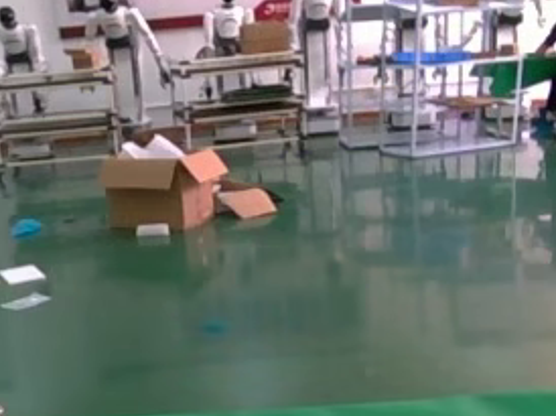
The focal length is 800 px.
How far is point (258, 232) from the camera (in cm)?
468.4
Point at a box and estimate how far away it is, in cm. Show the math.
Location: (151, 189)
Opposite edges: (109, 195), (212, 189)
Span in pixels = √((212 − 109)² + (195 − 189)²) = 103 px
Real span ≈ 60.8 cm
Depth = focal length × real span / span in pixels = 800 × 60.8 / 103 = 472.2 cm
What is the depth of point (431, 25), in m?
6.16
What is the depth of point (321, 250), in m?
4.25
